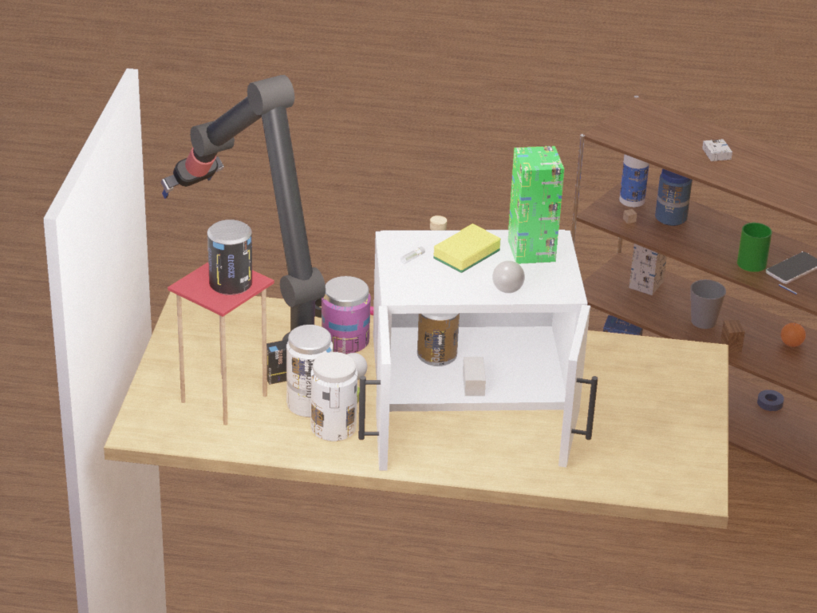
the battery seen at (412, 255) camera range: 343 cm
the ball seen at (508, 276) camera range: 332 cm
the box seen at (535, 204) depth from viewpoint: 337 cm
3D distance between the sponge seen at (467, 248) and the battery seen at (412, 255): 10 cm
the spot at pixel (278, 100) observed depth: 336 cm
